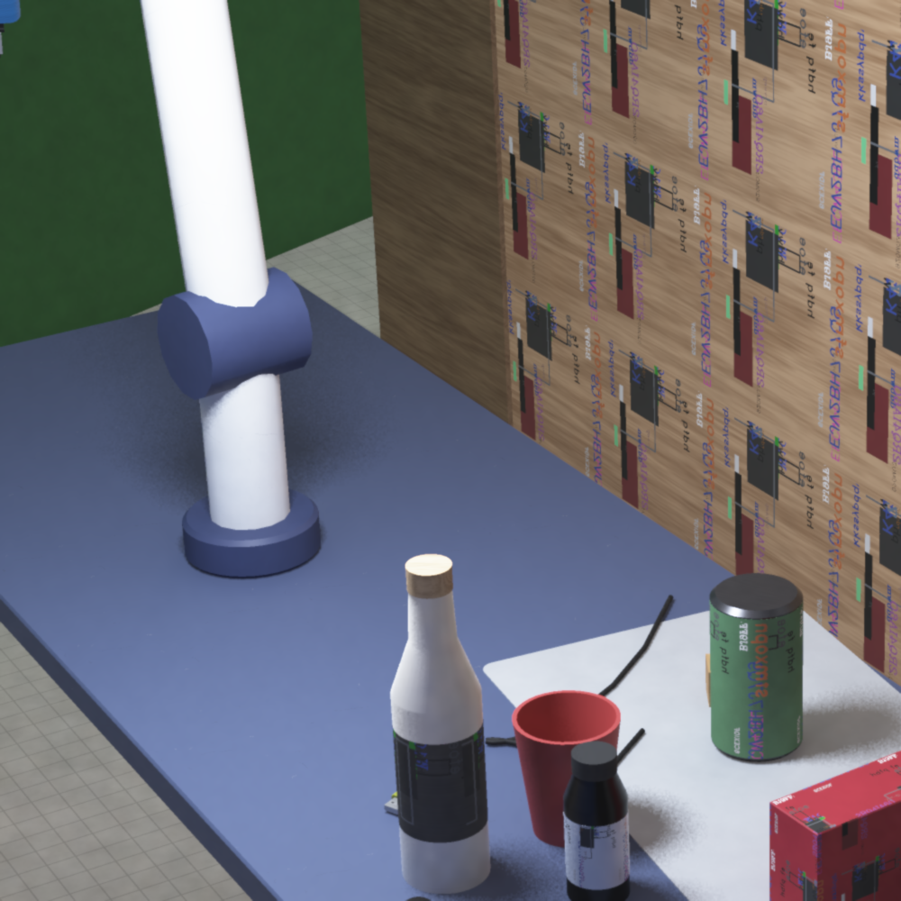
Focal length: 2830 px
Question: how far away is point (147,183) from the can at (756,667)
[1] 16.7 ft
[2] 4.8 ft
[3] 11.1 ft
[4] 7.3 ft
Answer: [3]

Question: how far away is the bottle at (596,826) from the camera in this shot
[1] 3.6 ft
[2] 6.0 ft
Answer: [2]

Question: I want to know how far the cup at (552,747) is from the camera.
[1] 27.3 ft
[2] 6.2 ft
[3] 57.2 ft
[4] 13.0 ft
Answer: [2]

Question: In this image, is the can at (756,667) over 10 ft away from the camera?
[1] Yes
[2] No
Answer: [2]

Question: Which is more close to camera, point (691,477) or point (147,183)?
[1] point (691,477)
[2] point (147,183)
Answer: [1]

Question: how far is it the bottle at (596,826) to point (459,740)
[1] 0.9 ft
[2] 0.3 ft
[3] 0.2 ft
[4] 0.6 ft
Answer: [2]

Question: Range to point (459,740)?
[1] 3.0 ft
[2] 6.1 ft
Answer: [2]

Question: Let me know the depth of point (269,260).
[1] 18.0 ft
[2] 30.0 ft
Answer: [1]

